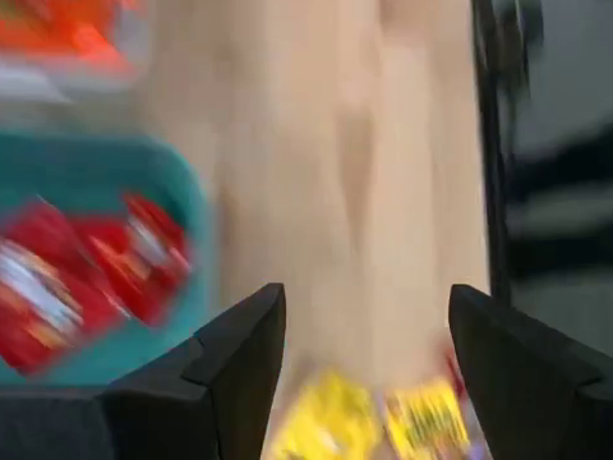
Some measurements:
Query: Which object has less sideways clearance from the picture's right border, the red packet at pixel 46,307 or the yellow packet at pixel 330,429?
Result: the yellow packet
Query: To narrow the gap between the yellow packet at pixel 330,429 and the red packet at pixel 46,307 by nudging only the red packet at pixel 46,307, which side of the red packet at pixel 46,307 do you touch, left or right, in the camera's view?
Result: left
